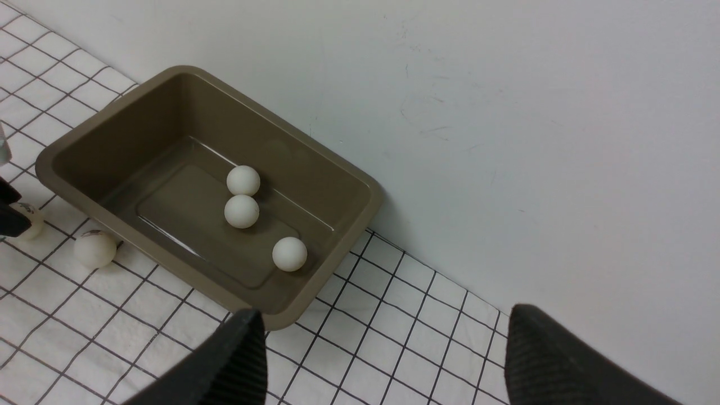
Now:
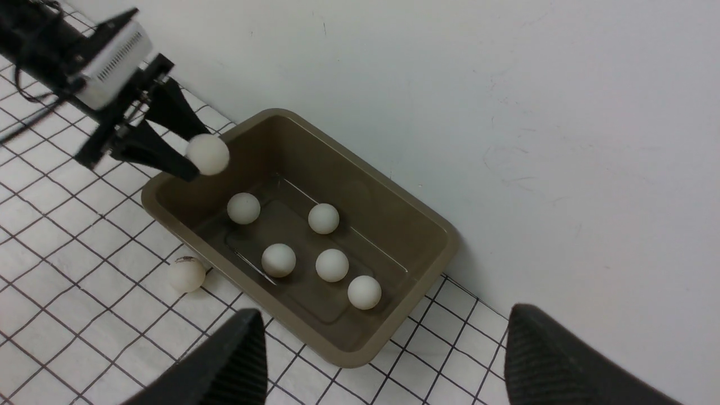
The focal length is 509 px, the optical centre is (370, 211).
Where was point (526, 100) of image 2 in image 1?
[436, 49]
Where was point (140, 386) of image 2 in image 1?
[54, 371]
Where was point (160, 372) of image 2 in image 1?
[75, 354]
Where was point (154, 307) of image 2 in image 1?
[63, 286]
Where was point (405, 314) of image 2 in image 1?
[330, 272]
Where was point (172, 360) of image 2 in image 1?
[87, 340]
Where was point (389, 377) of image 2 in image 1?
[318, 335]
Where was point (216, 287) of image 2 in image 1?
[129, 260]
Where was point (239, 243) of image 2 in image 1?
[151, 213]
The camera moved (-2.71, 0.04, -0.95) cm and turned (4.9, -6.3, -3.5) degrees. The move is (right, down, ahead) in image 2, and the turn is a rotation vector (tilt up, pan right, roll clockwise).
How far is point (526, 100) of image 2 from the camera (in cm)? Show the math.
Match in image 1: (436, 49)
Lens distortion: small
Corrected for the turn = (436, 49) rotated by (-4.9, 6.3, 3.5) degrees = (500, 99)
Disparity in x = 500 − 526 = -26 px
Pixels from centre = 500 − 370 = 130 px
Depth = (focal length × move right − pixels from centre × move ahead) / disparity = (509 × (-2.71) − 130 × (-0.95)) / (-26) = (-1379.39 − (-123.5)) / (-26) = -1255.89 / (-26) = 48.3 cm
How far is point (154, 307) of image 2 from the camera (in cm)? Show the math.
Match in image 1: (63, 286)
Lens distortion: small
Corrected for the turn = (63, 286) rotated by (-4.9, 6.3, 3.5) degrees = (126, 309)
Disparity in x = 126 − 154 = -28 px
Pixels from centre = 126 − 370 = -244 px
Depth = (focal length × move right − pixels from centre × move ahead) / disparity = (509 × (-2.71) − (-244) × (-0.95)) / (-28) = (-1379.39 − 231.8) / (-28) = -1611.19 / (-28) = 57.5 cm
